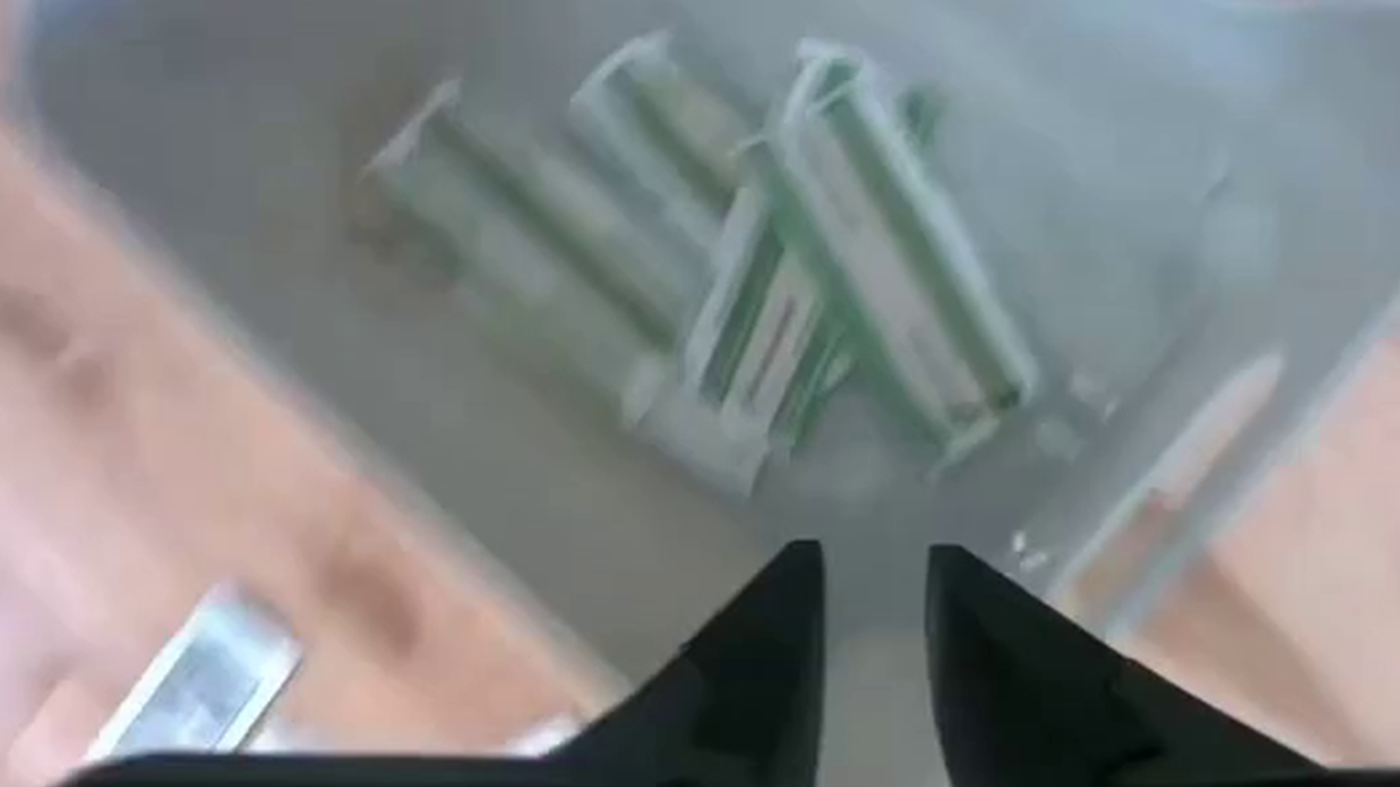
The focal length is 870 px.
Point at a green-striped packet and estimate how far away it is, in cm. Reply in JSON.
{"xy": [868, 215], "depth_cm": 19.1}
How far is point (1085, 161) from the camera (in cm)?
18.6
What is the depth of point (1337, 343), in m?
0.180
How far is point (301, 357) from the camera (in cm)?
22.4
